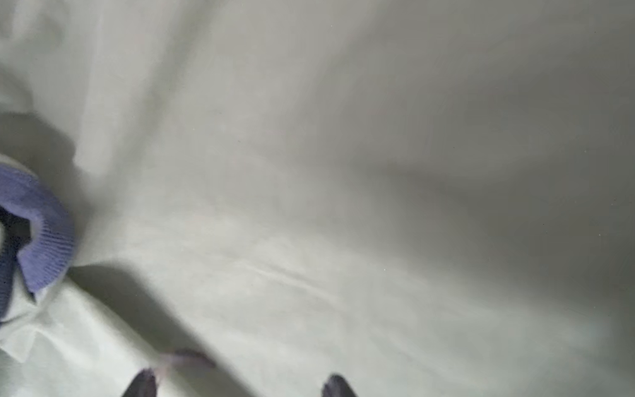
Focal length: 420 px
- I'd like the distance from the camera to the spot at (166,26). Use a full sentence.
- The z-distance from the camera to the spot at (166,26) is 17.9 centimeters.
- i need the depth for the spot at (614,77)
Use a full sentence.
- The camera is separated from the spot at (614,77) by 14.6 centimeters.
- For the spot at (148,265) and the spot at (453,25), which is farther from the camera? Use a full sentence.
- Of the two, the spot at (148,265) and the spot at (453,25), the farther is the spot at (148,265).
- how far is it the spot at (166,26) to the spot at (349,65)
Use a full sentence.
- As the crow flies, the spot at (166,26) to the spot at (349,65) is 8.6 centimeters.
